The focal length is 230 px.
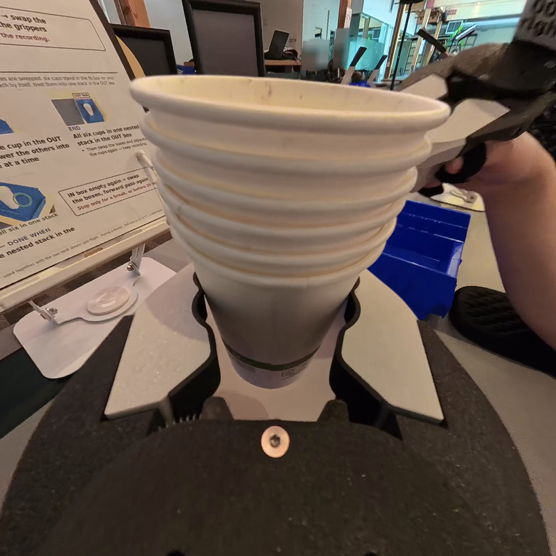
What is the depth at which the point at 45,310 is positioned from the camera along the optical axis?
34.4 cm

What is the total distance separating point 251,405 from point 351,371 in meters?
0.245

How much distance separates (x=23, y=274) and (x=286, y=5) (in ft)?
23.948

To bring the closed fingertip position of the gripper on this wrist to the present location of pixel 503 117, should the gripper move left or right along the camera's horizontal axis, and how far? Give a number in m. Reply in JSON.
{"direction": "right", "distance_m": 0.155}

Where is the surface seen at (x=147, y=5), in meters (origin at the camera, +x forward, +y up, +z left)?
(3.497, 4.091, 1.960)

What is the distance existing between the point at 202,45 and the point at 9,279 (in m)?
0.788

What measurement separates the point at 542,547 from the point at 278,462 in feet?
0.154

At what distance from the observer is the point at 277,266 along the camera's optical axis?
64mm

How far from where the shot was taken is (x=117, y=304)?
379mm

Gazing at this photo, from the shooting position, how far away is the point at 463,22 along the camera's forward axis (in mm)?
4523

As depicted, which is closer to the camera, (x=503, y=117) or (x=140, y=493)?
(x=140, y=493)

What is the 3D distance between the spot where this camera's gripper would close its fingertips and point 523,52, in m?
0.251

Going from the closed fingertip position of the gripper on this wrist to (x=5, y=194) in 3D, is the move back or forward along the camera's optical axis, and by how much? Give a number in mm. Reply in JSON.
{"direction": "forward", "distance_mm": 72}

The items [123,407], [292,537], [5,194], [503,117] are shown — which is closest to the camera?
[292,537]

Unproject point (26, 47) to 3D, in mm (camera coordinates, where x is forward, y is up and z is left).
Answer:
(222, 220, 240)

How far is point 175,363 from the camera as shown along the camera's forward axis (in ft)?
0.229

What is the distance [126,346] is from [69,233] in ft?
0.847

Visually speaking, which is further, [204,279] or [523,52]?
[523,52]

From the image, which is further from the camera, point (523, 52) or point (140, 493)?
point (523, 52)

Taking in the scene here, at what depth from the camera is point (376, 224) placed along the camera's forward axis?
0.208 feet

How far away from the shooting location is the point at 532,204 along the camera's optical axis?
25.0 centimetres

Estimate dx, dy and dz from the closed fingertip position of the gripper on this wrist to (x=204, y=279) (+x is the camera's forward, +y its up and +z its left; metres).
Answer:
(-0.057, -0.008, 0.027)

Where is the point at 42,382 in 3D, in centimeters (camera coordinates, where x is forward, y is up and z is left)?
(29.6, -13.2, 29.9)

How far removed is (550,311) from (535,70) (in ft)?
0.851

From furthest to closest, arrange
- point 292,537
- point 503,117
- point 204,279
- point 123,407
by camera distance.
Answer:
point 503,117 → point 204,279 → point 123,407 → point 292,537

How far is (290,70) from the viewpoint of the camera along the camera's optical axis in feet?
7.869

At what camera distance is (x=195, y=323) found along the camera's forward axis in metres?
0.084
